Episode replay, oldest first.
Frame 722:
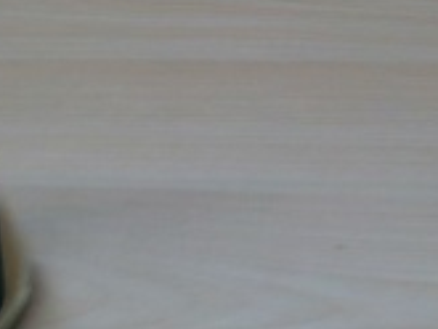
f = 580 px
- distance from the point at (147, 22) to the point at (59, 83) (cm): 6.8
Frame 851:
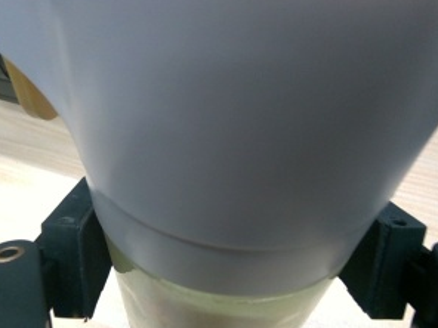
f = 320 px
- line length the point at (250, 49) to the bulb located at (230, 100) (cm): 0.6
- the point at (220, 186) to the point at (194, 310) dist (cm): 3.8
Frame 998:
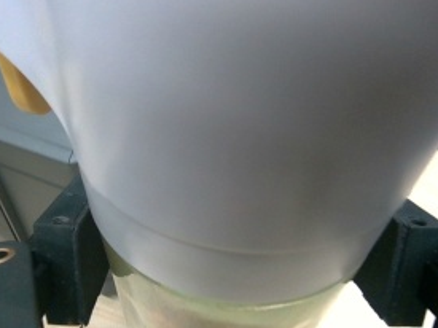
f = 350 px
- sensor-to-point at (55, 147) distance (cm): 17.0
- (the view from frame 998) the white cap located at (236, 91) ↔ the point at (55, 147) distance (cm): 15.7
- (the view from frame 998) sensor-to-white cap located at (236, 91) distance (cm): 3.9
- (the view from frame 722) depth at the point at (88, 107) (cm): 28.2
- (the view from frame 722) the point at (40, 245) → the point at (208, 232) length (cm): 6.6
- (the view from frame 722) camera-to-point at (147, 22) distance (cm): 33.2
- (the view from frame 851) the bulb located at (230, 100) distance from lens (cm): 3.9
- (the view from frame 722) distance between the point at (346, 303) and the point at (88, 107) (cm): 15.5
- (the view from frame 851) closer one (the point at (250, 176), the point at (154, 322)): point at (250, 176)
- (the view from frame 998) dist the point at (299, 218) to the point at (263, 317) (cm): 3.1
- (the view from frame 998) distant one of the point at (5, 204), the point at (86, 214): point at (5, 204)
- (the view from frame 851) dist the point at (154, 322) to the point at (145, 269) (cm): 2.3
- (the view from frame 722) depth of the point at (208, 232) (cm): 22.7
